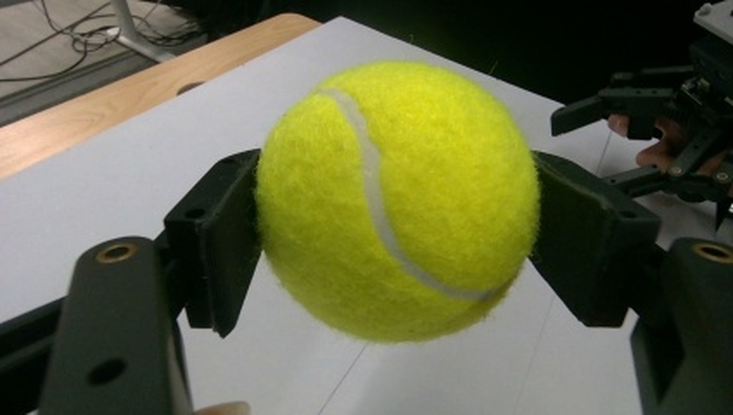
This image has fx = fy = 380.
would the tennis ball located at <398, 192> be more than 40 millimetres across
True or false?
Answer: True
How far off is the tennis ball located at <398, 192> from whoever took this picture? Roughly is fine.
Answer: About 6 centimetres
